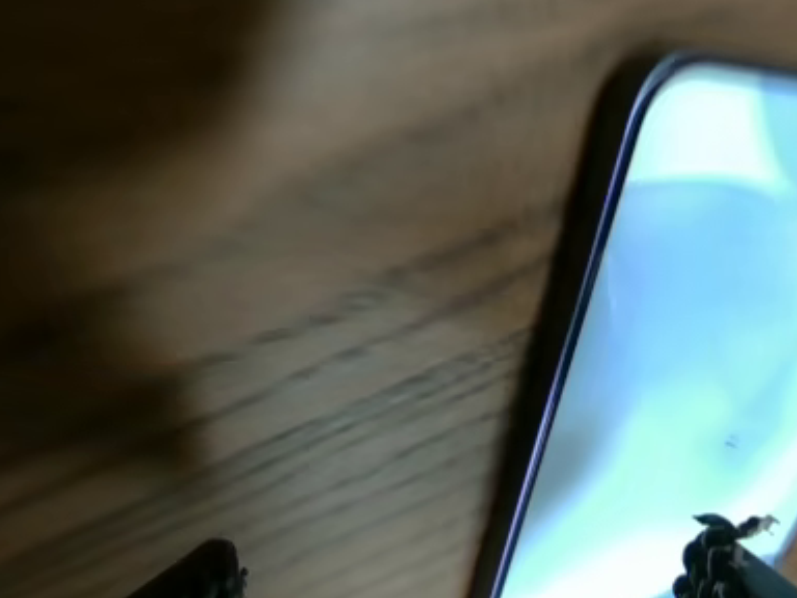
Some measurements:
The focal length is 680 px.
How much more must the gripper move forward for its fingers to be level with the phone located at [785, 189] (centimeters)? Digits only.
2.8

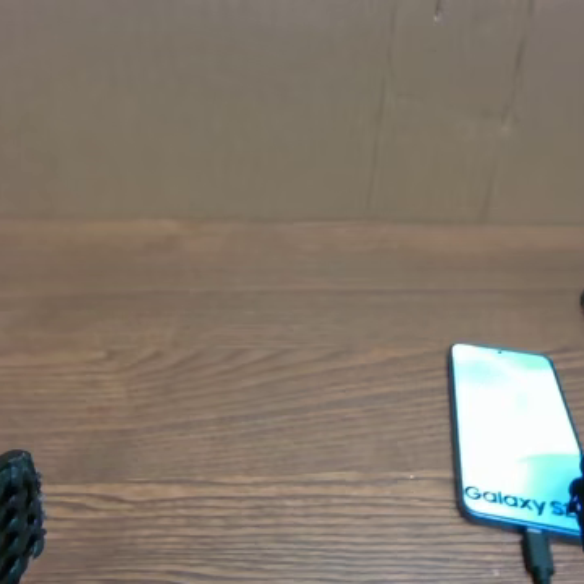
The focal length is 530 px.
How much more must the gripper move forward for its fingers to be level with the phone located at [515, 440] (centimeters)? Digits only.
18.2

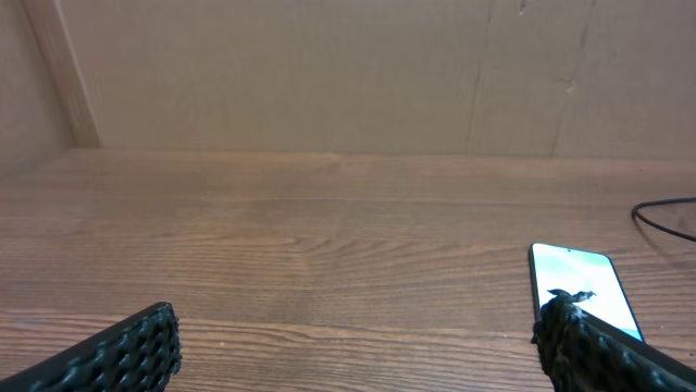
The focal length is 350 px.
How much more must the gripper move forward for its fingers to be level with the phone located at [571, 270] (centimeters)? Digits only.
20.7

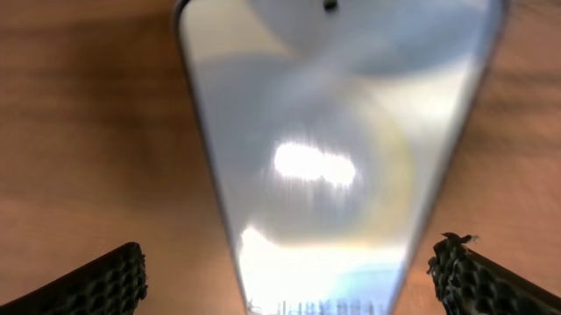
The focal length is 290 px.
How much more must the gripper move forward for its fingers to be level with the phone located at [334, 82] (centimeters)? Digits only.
1.4

